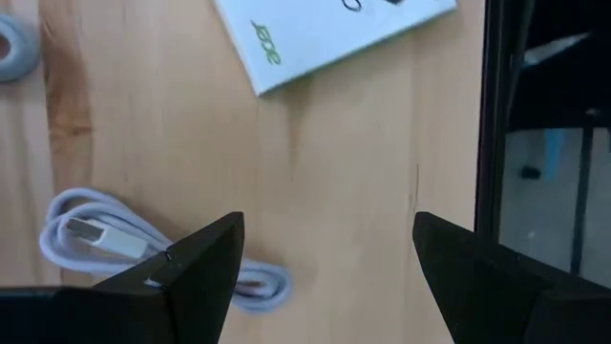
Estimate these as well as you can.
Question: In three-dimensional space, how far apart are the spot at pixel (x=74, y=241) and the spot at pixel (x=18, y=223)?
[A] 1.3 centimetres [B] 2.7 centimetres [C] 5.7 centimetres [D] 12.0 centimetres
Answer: [B] 2.7 centimetres

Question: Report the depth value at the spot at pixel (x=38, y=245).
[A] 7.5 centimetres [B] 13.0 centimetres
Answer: [B] 13.0 centimetres

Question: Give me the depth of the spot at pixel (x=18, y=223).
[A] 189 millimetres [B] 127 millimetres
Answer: [B] 127 millimetres

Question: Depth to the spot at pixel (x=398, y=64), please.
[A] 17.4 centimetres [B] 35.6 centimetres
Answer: [A] 17.4 centimetres

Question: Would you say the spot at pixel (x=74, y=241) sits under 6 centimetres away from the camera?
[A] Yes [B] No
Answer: [B] No

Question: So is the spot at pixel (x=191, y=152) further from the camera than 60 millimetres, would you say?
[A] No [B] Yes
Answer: [B] Yes

